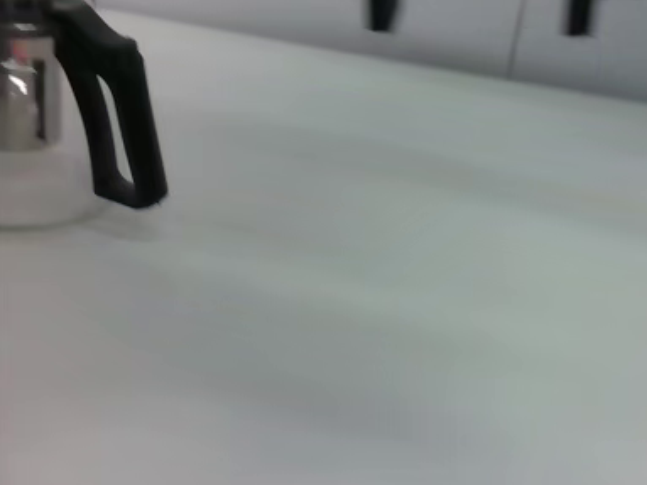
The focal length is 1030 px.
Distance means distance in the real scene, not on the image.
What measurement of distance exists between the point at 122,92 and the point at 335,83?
1.077 ft

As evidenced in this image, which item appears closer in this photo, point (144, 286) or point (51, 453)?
point (51, 453)

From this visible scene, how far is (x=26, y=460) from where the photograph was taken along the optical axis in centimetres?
40.5

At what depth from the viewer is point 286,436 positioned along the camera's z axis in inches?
16.98

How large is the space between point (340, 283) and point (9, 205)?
190 millimetres

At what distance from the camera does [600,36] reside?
2.901 ft

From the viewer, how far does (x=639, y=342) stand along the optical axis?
0.526m

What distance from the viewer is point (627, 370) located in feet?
1.643

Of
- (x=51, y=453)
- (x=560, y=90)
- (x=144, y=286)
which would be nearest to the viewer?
(x=51, y=453)

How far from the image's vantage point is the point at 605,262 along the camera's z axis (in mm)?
603

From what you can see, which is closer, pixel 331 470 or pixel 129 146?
pixel 331 470

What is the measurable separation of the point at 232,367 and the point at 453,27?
1.751 feet

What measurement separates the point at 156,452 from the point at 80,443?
0.030 m

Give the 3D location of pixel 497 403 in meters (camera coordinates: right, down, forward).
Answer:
(0.080, 0.074, 0.467)

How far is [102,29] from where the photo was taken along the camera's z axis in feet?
1.746

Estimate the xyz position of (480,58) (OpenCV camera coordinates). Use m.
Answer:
(0.141, -0.165, 0.927)

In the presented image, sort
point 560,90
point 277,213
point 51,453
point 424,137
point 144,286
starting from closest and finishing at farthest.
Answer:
1. point 51,453
2. point 144,286
3. point 277,213
4. point 424,137
5. point 560,90

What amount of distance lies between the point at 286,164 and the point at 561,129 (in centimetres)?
23.9

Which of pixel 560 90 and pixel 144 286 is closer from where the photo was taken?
pixel 144 286

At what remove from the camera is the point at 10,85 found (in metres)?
0.546

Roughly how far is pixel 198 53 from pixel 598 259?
409 millimetres

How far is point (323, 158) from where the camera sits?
0.700 m

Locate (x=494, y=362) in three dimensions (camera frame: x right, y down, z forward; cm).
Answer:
(8.3, 5.8, 49.6)
